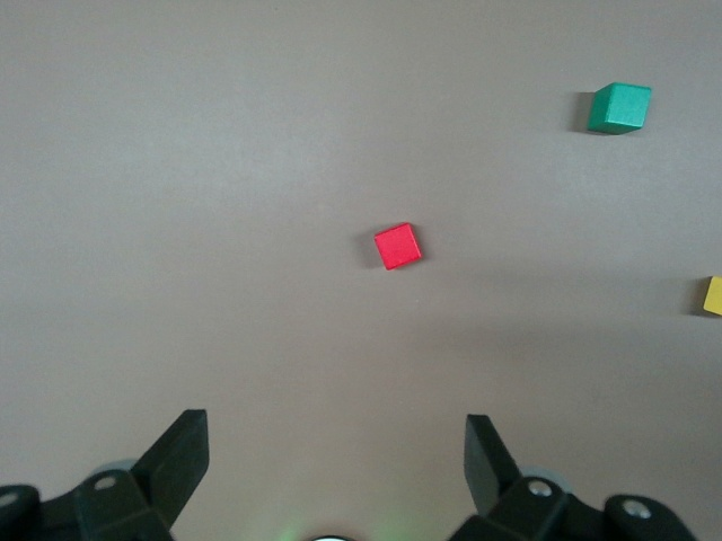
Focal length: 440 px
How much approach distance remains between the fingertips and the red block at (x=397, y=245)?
42.1cm

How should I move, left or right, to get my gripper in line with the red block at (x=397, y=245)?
right

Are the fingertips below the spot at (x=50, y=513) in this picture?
no

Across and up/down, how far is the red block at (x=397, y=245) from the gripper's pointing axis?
5.3cm right, then 6.5cm up

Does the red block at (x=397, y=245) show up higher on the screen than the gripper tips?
yes

